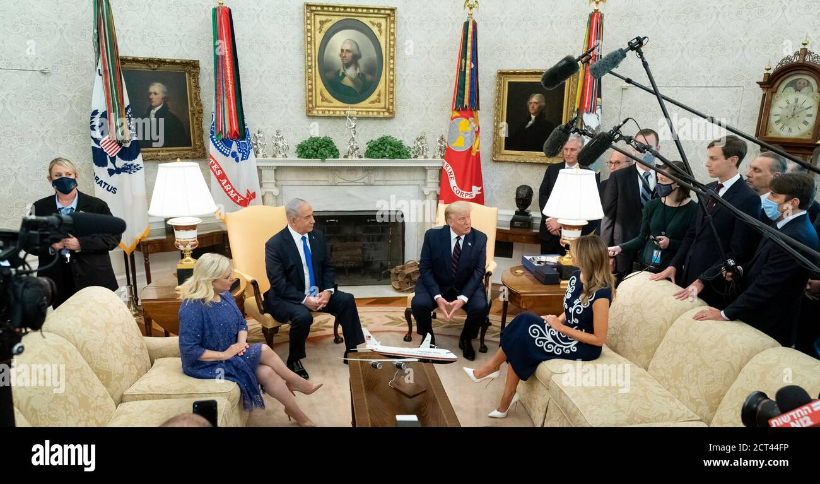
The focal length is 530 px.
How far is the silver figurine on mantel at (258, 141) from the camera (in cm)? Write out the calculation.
Edges: (257, 128), (263, 158)
Real size across the view: about 35.6 cm
Apparent size = sqrt((263 - 257)^2 + (158 - 128)^2) = 31 px
Distance = focal length * real size / apparent size = 530 * 35.6 / 31 = 608.6 cm
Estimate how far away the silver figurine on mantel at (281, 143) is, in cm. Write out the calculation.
Edges: (280, 129), (280, 158)
Real size across the view: about 34.1 cm
Apparent size = 158 - 129 = 29 px
Distance = focal length * real size / apparent size = 530 * 34.1 / 29 = 623.2 cm
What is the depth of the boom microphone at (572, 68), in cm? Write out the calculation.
Edges: (542, 86), (599, 43)
Real size across the view: about 33.2 cm
Apparent size = sqrt((599 - 542)^2 + (86 - 43)^2) = 71 px
Distance = focal length * real size / apparent size = 530 * 33.2 / 71 = 247.8 cm
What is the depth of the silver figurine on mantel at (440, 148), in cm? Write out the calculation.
Edges: (443, 134), (438, 158)
Real size across the view: about 31.9 cm
Apparent size = sqrt((443 - 438)^2 + (158 - 134)^2) = 25 px
Distance = focal length * real size / apparent size = 530 * 31.9 / 25 = 676.3 cm
